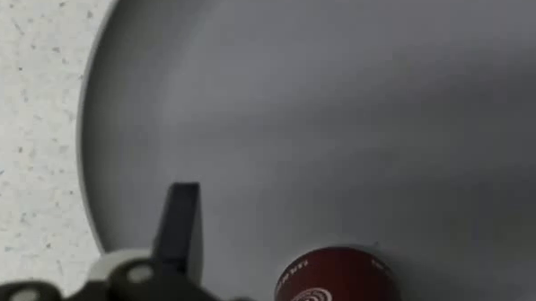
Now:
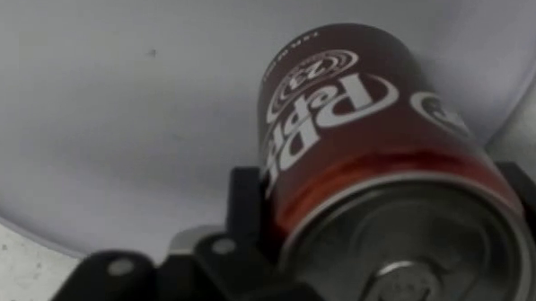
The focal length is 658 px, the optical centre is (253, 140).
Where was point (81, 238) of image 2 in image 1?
out of view
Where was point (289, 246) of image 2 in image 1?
moved
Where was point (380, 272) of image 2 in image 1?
out of view
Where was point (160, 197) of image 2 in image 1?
out of view
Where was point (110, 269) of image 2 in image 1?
on the gripper
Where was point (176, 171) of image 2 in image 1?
out of view
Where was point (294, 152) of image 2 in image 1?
out of view
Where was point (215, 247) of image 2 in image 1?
on the gripper
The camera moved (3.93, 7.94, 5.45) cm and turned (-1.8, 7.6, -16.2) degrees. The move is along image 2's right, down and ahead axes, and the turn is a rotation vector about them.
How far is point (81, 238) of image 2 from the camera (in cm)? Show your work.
In image 1: out of view, so can't triangulate
Depth ≈ 27.2 cm
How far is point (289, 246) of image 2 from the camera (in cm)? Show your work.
In image 1: it moved, so can't triangulate
Depth ≈ 13.5 cm
